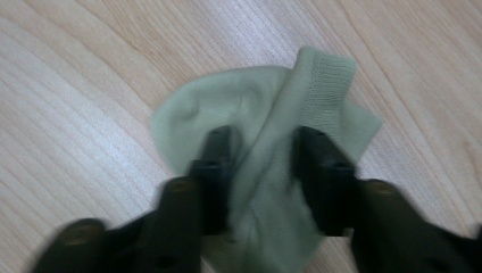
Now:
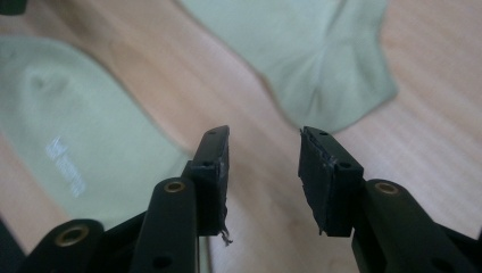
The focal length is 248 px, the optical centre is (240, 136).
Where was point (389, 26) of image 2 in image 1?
out of view
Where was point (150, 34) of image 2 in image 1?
out of view
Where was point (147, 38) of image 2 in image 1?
out of view
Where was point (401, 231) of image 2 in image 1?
on the gripper
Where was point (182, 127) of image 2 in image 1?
out of view
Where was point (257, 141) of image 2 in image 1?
out of view
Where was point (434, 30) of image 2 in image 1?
out of view
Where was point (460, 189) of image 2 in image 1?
out of view
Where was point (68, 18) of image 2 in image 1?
out of view
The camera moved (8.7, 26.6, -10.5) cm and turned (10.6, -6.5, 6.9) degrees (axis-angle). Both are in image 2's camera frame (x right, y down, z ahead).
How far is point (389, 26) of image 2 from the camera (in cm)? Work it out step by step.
Same point in image 1: out of view, so can't triangulate
Depth by eye ≈ 16.7 cm
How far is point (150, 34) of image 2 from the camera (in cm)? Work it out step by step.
Same point in image 1: out of view, so can't triangulate
Depth by eye ≈ 17.7 cm
